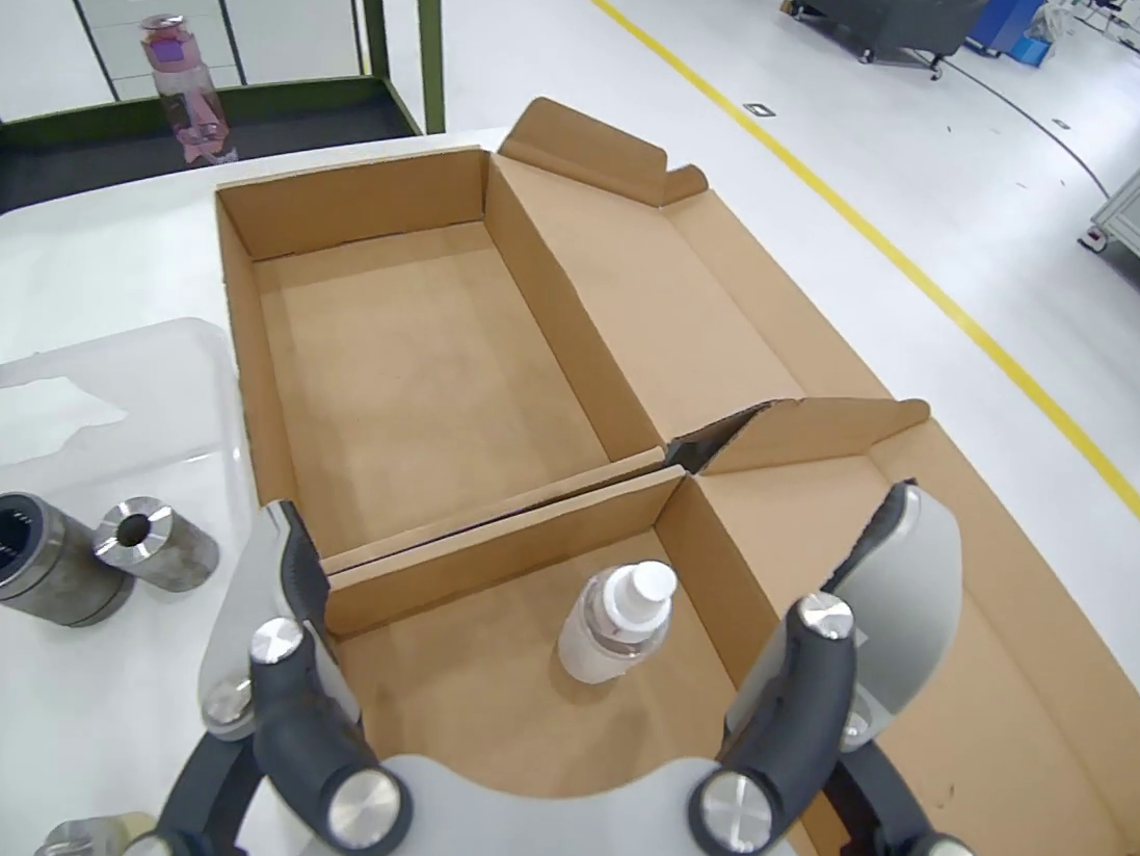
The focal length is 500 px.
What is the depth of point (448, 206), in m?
0.438
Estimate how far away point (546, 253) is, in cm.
36.3
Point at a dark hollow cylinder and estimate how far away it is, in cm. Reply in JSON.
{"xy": [29, 560], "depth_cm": 21.7}
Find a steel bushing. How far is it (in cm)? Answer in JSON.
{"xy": [154, 547], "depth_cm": 24.5}
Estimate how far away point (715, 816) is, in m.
0.055
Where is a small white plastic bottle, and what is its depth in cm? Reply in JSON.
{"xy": [611, 620], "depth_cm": 18.8}
